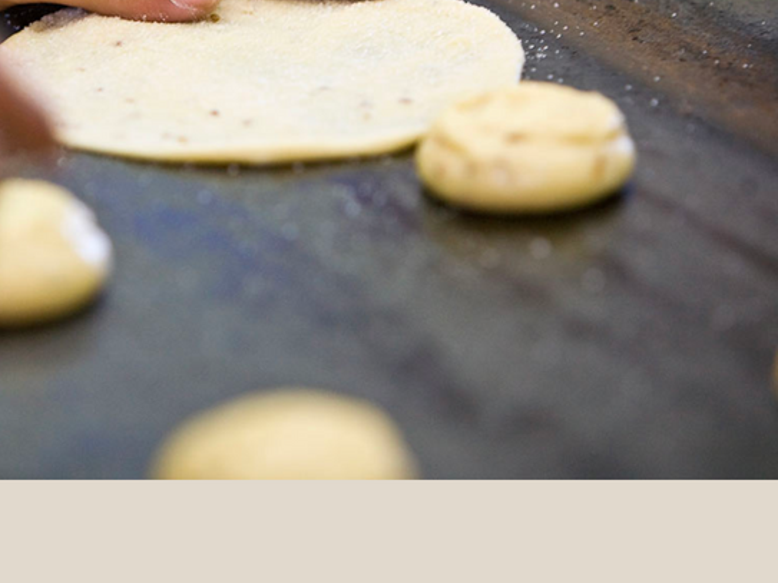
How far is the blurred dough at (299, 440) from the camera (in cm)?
83.5
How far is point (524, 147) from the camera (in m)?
0.90
